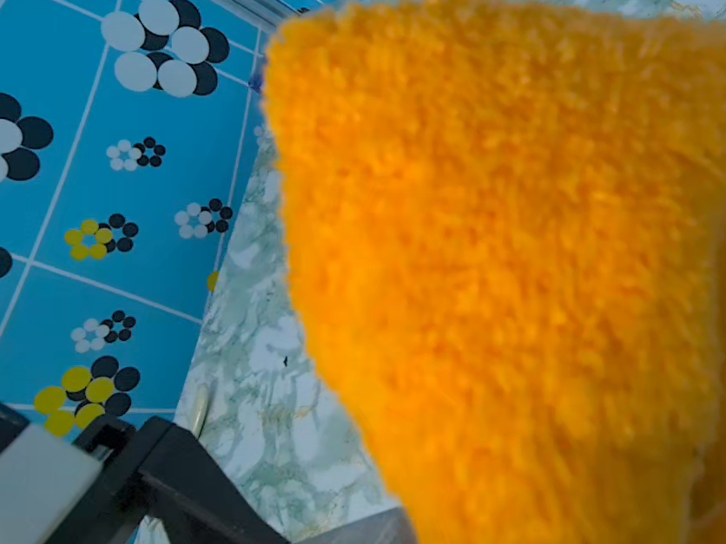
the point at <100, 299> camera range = 838 millimetres
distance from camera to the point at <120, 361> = 855 millimetres
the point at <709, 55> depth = 55 millimetres
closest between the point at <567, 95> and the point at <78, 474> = the point at <567, 95>
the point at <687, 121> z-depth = 53 millimetres
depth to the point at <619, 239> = 53 millimetres
